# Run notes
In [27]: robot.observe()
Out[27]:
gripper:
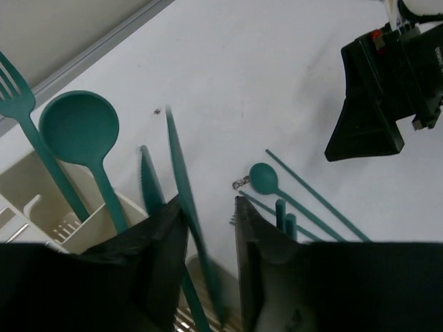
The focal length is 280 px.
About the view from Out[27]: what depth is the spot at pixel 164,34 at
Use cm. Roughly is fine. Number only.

51

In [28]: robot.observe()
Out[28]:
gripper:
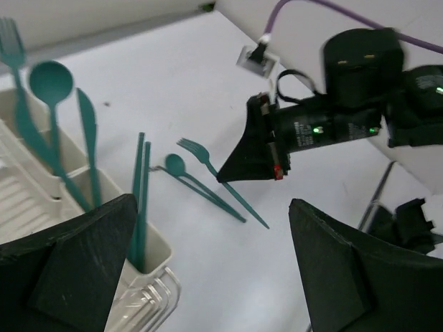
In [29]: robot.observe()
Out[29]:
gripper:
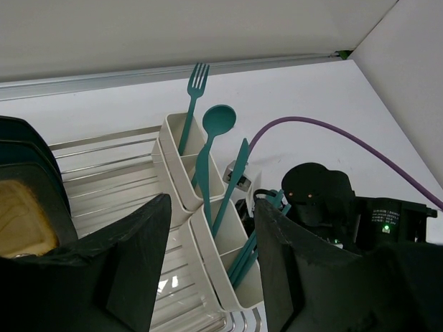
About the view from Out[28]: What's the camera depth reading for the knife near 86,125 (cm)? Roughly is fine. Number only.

27

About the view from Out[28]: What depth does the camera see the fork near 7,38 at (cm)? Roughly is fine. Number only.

29

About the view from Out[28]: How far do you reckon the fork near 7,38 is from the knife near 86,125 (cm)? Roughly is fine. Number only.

13

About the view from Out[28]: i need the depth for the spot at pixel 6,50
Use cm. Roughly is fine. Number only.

30

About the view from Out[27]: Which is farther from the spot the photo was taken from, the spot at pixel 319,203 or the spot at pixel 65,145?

spot at pixel 319,203

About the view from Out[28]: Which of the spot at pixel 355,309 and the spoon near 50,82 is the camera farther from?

spoon near 50,82

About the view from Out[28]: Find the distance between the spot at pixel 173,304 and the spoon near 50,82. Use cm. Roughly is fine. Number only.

33

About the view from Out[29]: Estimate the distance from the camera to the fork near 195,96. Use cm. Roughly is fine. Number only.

38

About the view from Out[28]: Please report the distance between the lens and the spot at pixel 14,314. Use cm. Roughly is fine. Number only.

7

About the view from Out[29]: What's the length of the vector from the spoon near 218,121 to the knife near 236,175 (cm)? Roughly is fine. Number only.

7

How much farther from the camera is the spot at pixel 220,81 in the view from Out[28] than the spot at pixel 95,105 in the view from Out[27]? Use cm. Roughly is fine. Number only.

56

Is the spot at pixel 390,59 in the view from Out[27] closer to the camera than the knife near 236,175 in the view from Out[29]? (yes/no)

yes

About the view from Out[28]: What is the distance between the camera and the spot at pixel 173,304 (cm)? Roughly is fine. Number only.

42

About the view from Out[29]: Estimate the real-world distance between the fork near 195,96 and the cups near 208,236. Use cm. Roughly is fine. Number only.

18

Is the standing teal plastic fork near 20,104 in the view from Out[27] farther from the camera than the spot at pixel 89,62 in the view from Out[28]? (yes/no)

no

